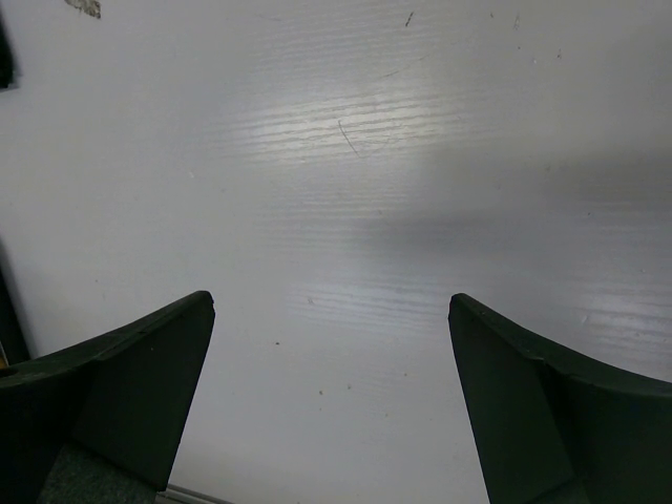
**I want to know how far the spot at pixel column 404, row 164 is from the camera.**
209 millimetres.

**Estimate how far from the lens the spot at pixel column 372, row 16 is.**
194 millimetres.

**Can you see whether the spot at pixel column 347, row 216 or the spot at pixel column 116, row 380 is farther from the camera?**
The spot at pixel column 347, row 216.

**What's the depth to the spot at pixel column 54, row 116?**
288 millimetres.

